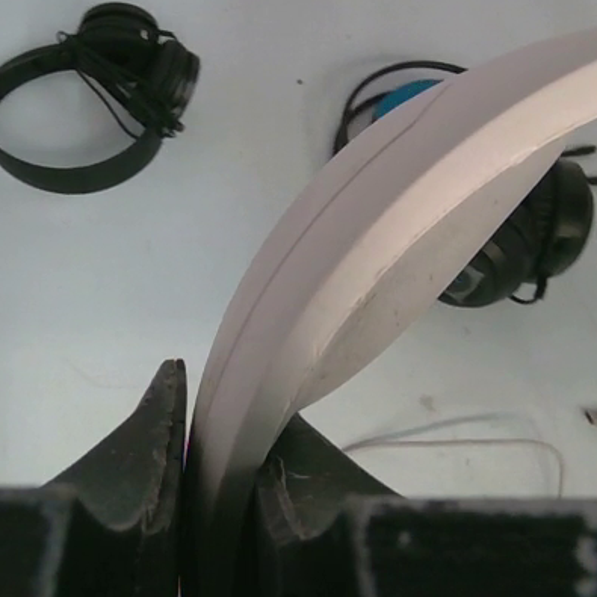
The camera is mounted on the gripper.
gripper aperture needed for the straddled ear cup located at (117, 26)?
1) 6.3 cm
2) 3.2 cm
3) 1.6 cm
1
